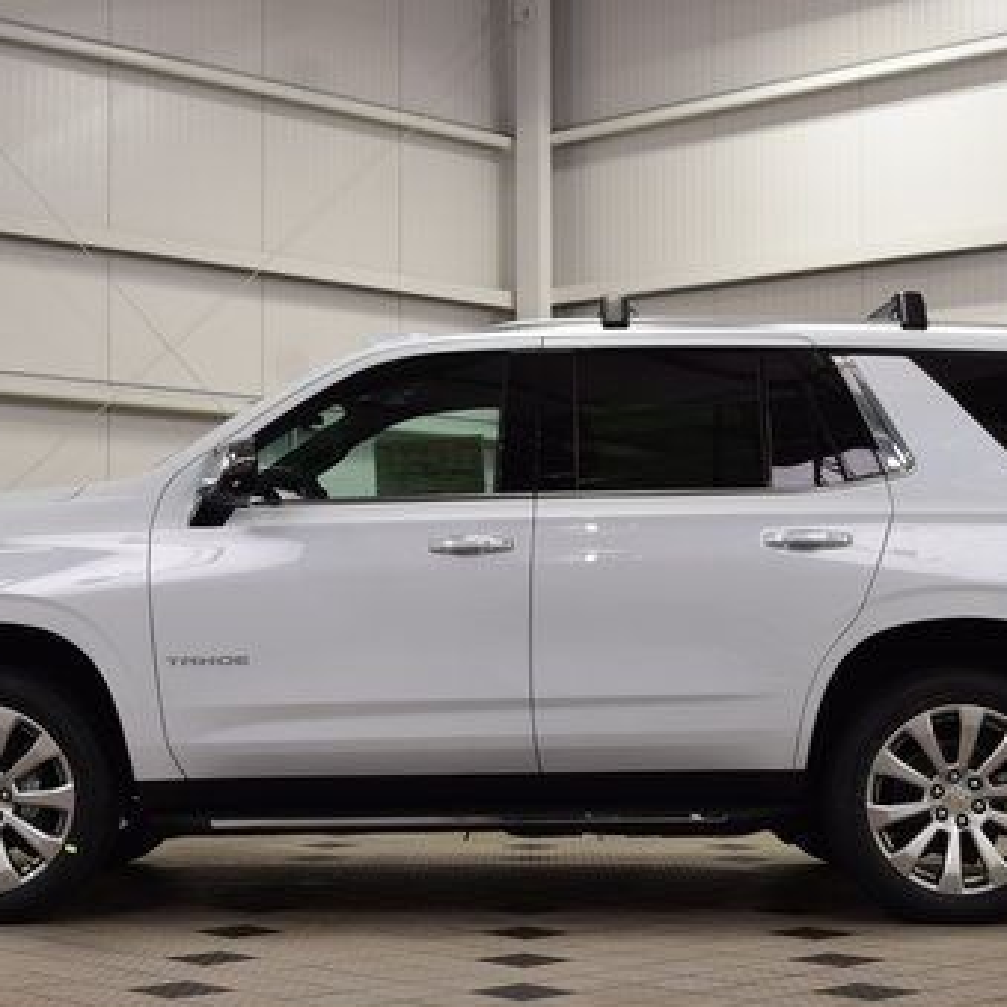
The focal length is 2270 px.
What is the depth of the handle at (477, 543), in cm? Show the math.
Edge pixels: (428, 549), (515, 542)
True size: about 27.3 cm
Apparent size = sqrt((515 - 428)^2 + (549 - 542)^2) = 87 px
Distance from the camera = focal length * true size / apparent size = 2270 * 27.3 / 87 = 712.3 cm
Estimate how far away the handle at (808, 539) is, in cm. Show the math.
Edge pixels: (764, 539), (853, 539)
True size: about 27.9 cm
Apparent size = 853 - 764 = 89 px
Distance from the camera = focal length * true size / apparent size = 2270 * 27.9 / 89 = 711.6 cm
